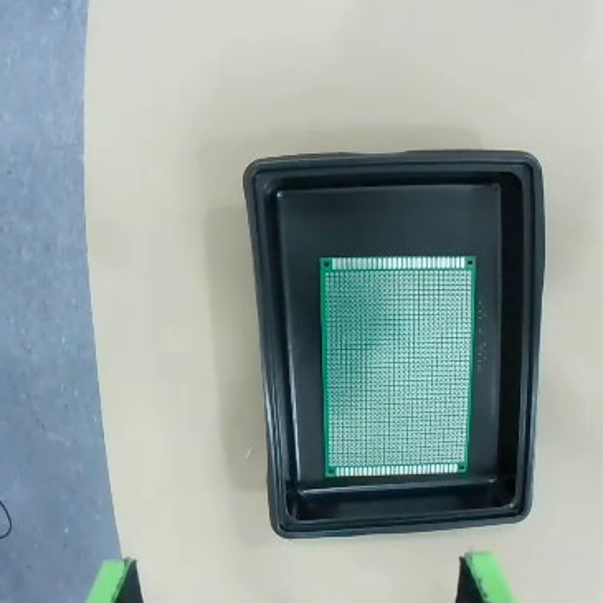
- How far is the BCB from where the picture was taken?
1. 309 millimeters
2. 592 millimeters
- 1
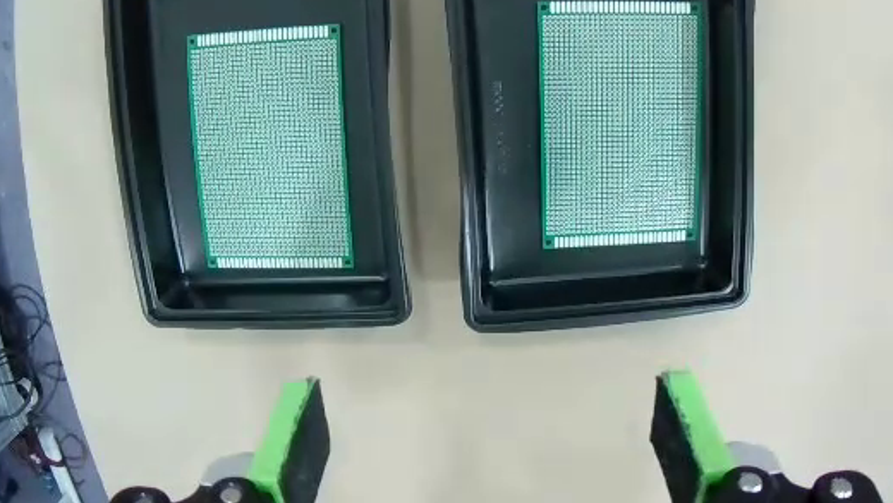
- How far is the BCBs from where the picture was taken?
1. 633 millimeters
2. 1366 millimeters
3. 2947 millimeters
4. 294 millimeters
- 4
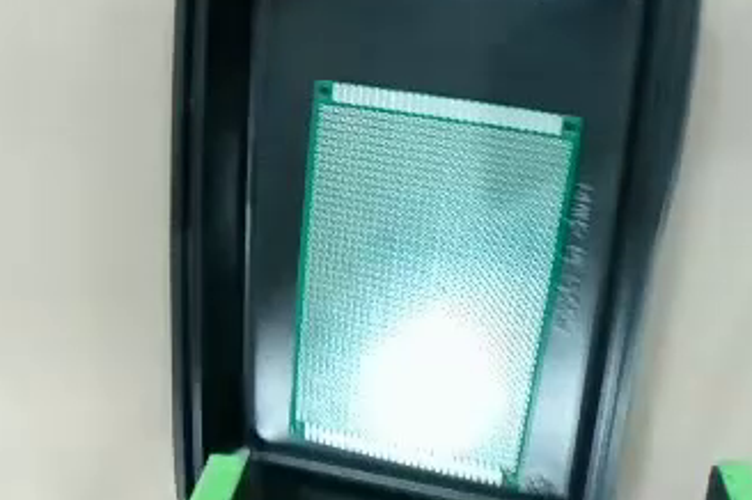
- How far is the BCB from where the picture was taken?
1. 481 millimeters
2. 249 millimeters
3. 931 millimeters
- 2
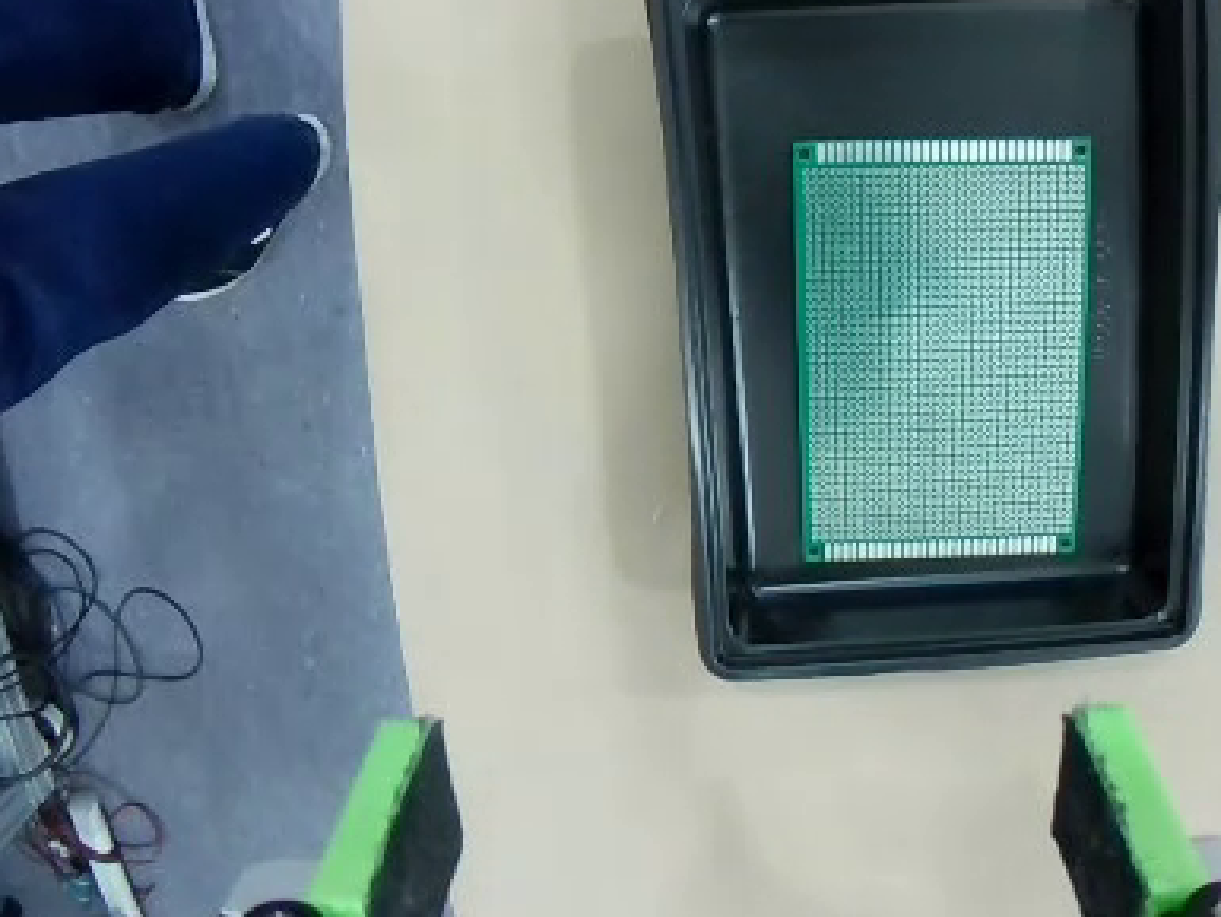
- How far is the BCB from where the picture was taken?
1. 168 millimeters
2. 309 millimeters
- 2
